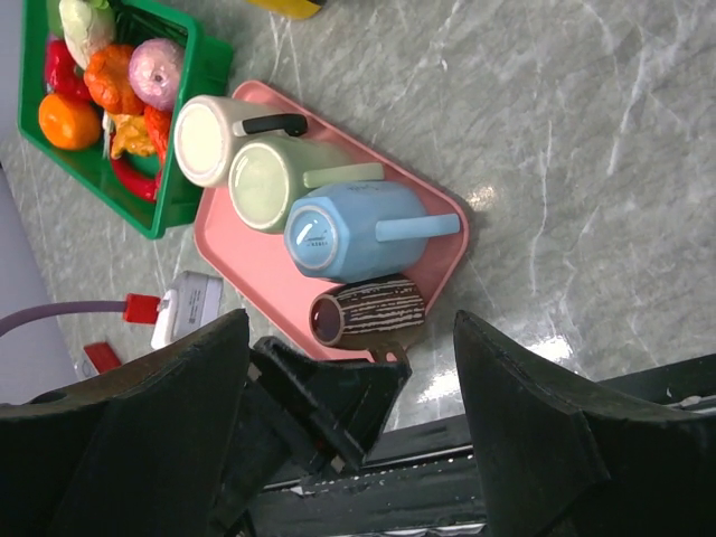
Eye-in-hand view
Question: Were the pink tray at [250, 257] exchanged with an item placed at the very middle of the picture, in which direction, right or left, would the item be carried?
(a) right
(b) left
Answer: b

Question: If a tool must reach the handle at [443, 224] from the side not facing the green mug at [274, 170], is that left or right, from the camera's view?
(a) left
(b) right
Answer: b

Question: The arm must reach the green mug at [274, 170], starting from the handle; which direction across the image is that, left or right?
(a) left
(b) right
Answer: a

